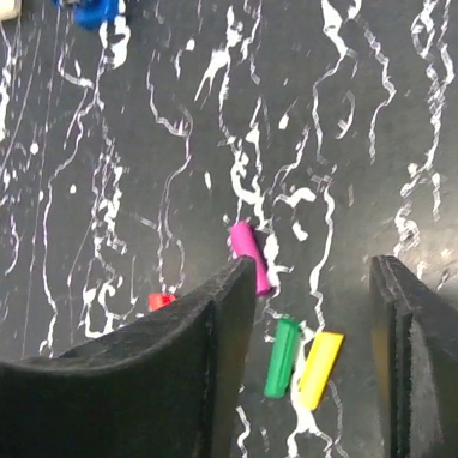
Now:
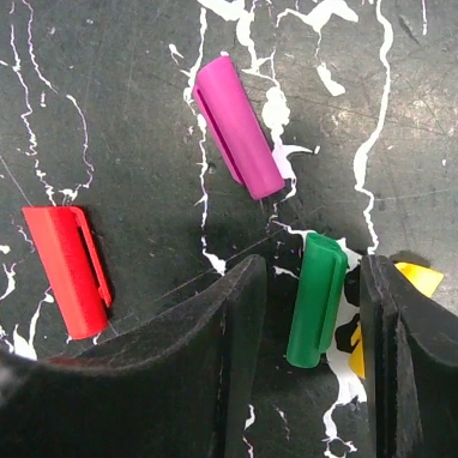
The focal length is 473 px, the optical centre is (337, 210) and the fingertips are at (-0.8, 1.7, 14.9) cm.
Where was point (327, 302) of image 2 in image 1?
[286, 356]
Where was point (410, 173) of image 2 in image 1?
[342, 283]
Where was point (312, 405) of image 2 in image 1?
[281, 430]
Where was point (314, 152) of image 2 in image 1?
[289, 272]
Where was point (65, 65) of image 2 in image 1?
[179, 227]
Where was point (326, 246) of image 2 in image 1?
[288, 320]
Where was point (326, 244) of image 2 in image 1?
[289, 319]
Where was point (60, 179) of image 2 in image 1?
[169, 281]
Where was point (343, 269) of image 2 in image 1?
[297, 338]
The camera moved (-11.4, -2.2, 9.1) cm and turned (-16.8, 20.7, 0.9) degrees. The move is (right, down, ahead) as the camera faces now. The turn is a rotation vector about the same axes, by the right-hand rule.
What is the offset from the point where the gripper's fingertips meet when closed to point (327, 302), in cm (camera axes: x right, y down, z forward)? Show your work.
In image 1: (286, 356)
Lens distortion: small
With the camera's turn undone = (286, 356) rotated by (16.8, -20.7, -0.9) degrees = (105, 221)
Shift in x = 105 − 327 = -222 px
Pixels from centre = 105 − 337 = -232 px
Depth = (focal length × move right − pixels from centre × move ahead) / shift = (473 × (-11.4) − (-232) × 9.1) / (-222) = (-5392.2 − (-2111.2)) / (-222) = -3281 / (-222) = 14.8 cm
Right of the camera = (x − centre x) × depth / focal length = (327 − 337) × 14.8 / 473 = -0.3 cm
Down from the camera = (y − centre y) × depth / focal length = (302 − 210) × 14.8 / 473 = 2.9 cm
Offset = (right, down, depth) − fingertips = (-0.3, 2.9, 14.8) − (-0.8, 1.7, 14.9) = (0.5, 1.2, -0.1) cm
Is that point where the fingertips would close? yes
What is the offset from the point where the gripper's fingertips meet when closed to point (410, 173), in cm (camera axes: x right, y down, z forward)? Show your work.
In image 1: (342, 283)
Lens distortion: small
With the camera's turn undone = (342, 283) rotated by (16.8, -20.7, -0.9) degrees = (163, 143)
Shift in x = 163 − 410 = -247 px
Pixels from centre = 163 − 337 = -174 px
Depth = (focal length × move right − pixels from centre × move ahead) / shift = (473 × (-11.4) − (-174) × 9.1) / (-247) = (-5392.2 − (-1583.4)) / (-247) = -3808.8 / (-247) = 15.4 cm
Right of the camera = (x − centre x) × depth / focal length = (410 − 337) × 15.4 / 473 = 2.4 cm
Down from the camera = (y − centre y) × depth / focal length = (173 − 210) × 15.4 / 473 = -1.2 cm
Offset = (right, down, depth) − fingertips = (2.4, -1.2, 15.4) − (-0.8, 1.7, 14.9) = (3.2, -2.9, 0.5) cm
Is that point where the fingertips would close? no
